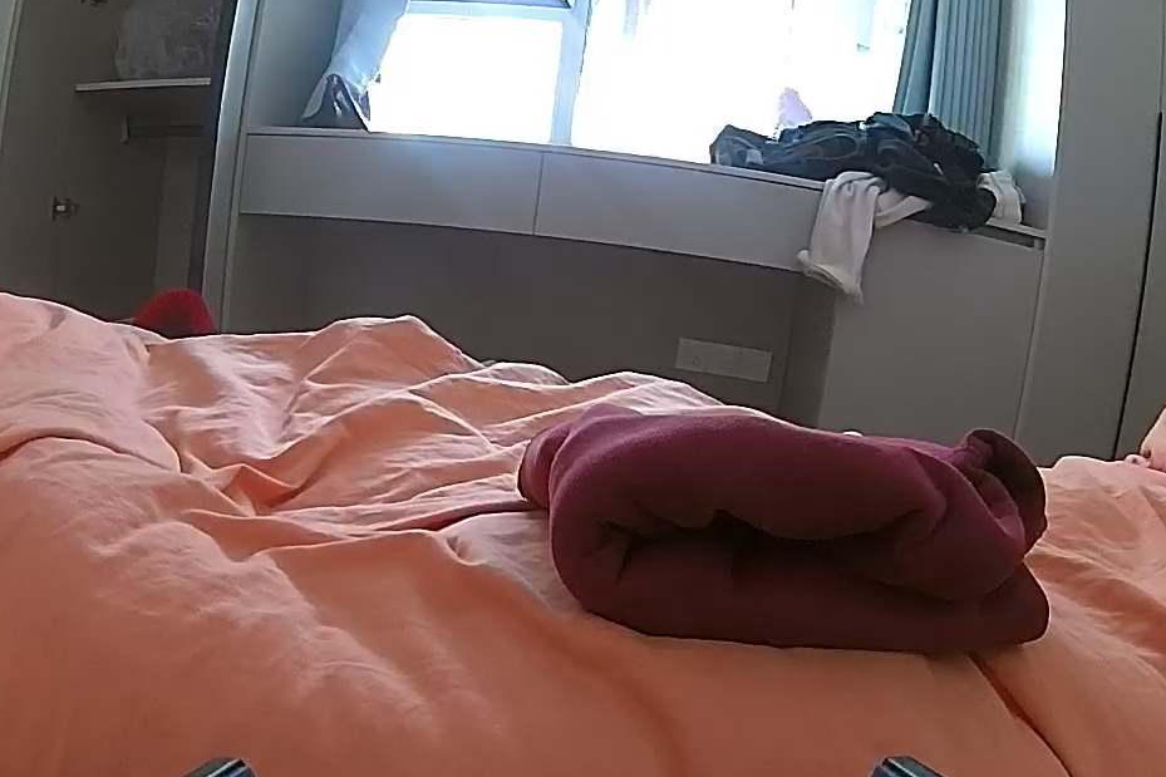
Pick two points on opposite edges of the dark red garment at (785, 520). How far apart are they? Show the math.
Physical span ≈ 7.9 cm
Edge pixels: (775, 646), (793, 425)
Span in the image = √((793 − 775)² + (646 − 425)²) = 222 px
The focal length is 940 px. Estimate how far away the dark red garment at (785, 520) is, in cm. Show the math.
Depth = focal length × physical span / span in the image = 940 × 7.9 / 222 = 33.5 cm
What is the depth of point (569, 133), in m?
2.530
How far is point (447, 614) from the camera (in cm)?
32.9
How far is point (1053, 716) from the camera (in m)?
0.330
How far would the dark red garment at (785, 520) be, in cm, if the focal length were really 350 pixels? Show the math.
Depth = focal length × physical span / span in the image = 350 × 7.9 / 222 = 12.5 cm
